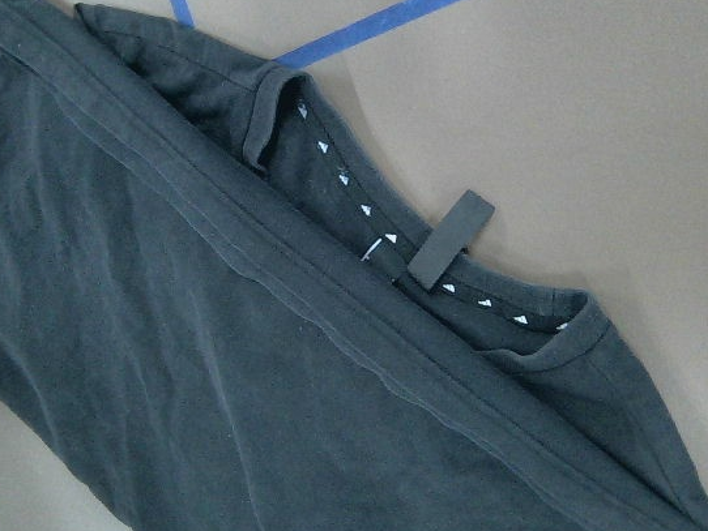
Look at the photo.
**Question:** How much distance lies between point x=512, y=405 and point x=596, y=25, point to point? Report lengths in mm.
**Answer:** 179mm.

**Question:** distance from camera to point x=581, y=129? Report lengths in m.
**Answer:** 0.27m.

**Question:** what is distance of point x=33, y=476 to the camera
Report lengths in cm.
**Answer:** 49cm.

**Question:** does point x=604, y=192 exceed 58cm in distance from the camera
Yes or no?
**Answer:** No.

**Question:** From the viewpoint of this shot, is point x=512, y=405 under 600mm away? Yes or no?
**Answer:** Yes.

